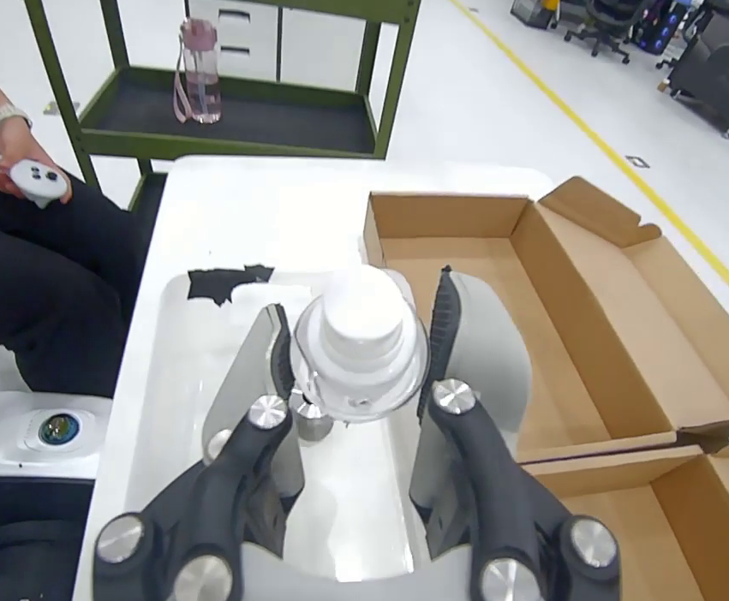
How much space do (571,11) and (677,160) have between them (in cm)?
226.0

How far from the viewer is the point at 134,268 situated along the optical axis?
671mm

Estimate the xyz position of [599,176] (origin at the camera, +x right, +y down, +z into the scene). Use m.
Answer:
(1.145, -0.610, 1.954)

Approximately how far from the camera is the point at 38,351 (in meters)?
0.550

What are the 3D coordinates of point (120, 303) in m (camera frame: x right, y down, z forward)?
(-0.383, 0.005, 0.639)

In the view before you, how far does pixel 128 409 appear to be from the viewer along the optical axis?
1.143 ft

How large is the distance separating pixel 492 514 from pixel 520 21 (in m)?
4.656

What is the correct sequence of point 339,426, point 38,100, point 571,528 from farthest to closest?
1. point 38,100
2. point 339,426
3. point 571,528

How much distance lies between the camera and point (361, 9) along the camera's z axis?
27.13 inches

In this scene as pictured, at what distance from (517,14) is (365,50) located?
3.561 metres

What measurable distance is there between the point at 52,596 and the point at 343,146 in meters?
0.979

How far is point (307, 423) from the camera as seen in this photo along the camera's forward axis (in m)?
0.323

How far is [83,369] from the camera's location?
0.587 m

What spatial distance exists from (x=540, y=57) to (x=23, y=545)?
3787mm

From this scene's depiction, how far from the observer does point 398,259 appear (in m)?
0.503

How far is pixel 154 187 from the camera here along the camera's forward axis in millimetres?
1122

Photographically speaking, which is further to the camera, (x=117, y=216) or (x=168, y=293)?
(x=117, y=216)

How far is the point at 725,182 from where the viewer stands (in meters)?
2.174

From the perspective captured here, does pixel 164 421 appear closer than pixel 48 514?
Yes

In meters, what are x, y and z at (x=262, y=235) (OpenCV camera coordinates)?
(-0.128, -0.079, 0.507)

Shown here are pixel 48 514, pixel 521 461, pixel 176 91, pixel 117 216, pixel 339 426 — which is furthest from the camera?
pixel 176 91

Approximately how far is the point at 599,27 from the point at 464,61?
6.110ft
